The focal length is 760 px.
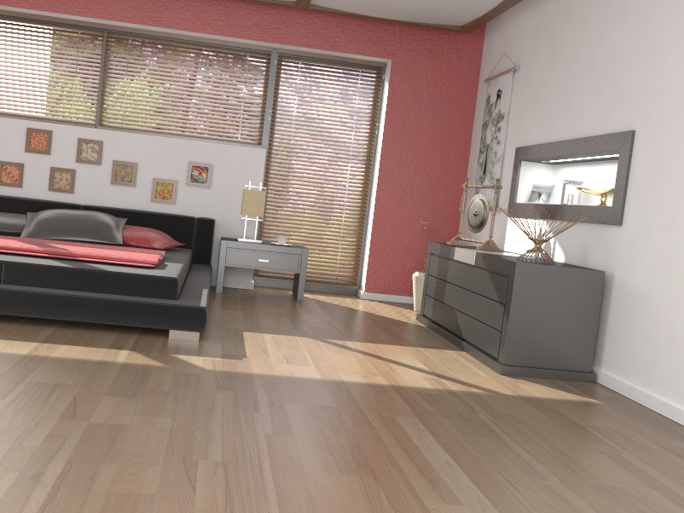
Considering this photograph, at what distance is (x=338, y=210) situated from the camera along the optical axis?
684 centimetres

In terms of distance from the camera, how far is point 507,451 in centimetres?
271

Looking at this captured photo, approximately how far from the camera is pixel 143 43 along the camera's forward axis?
20.9ft

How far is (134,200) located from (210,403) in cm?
374

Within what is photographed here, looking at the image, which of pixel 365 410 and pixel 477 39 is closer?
pixel 365 410

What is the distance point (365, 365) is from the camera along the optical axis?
12.8ft

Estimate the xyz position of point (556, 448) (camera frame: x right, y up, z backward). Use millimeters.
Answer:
(787, -707, -2820)

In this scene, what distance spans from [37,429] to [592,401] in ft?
8.35

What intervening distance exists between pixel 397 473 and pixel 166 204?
4394 mm

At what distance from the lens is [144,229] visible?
5673 mm

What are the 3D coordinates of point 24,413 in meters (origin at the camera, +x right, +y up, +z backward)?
(-1.05, -0.52, -2.45)

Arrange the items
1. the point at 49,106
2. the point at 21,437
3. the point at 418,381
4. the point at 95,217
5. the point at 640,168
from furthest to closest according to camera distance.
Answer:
the point at 49,106 > the point at 95,217 > the point at 640,168 > the point at 418,381 > the point at 21,437

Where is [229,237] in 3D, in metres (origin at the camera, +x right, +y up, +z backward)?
(-0.95, 0.16, -6.37)

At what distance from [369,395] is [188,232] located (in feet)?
10.7

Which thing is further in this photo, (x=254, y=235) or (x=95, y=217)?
(x=254, y=235)

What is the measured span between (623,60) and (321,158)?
3.01 m

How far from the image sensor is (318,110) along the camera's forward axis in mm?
6682

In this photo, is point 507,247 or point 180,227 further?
point 180,227

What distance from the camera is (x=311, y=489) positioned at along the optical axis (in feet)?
6.95

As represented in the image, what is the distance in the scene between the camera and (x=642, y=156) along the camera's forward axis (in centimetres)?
400

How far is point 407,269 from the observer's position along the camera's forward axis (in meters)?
6.75

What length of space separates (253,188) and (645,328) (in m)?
3.52

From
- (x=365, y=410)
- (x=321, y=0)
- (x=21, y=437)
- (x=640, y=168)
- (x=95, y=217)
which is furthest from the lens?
(x=321, y=0)
